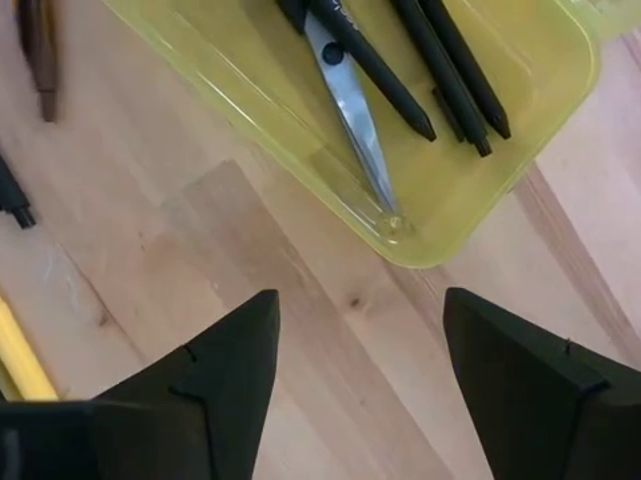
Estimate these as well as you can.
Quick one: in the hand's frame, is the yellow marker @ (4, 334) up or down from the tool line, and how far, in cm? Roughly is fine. down 5 centimeters
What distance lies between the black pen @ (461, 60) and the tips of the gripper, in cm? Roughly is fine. 16 centimeters
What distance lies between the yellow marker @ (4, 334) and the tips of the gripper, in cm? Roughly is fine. 18 centimeters
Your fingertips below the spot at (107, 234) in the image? yes
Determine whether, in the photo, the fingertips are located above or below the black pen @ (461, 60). below
